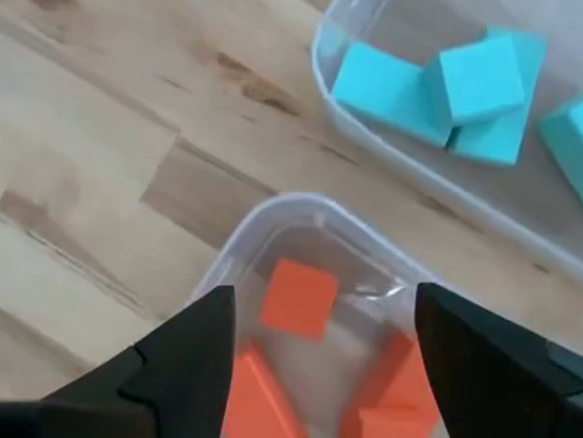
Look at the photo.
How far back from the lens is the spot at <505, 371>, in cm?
7.1 centimeters
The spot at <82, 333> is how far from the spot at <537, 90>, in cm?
26.9 centimeters
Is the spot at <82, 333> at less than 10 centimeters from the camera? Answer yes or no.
No
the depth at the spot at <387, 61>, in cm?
22.5 centimeters
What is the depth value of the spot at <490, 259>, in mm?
246 millimeters
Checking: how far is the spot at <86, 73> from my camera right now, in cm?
24.4 centimeters
